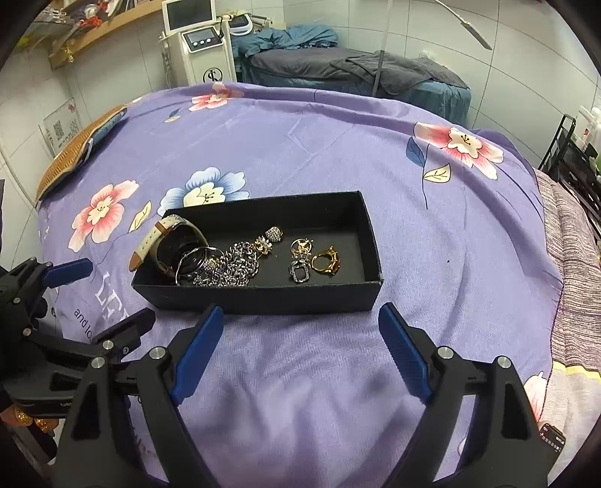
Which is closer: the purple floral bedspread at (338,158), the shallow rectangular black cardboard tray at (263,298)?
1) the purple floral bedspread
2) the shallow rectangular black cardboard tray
2
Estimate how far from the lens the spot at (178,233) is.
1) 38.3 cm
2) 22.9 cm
2
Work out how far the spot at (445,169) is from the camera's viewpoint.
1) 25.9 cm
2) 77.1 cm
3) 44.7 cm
1
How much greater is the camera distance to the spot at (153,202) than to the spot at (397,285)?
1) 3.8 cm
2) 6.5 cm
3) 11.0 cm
3
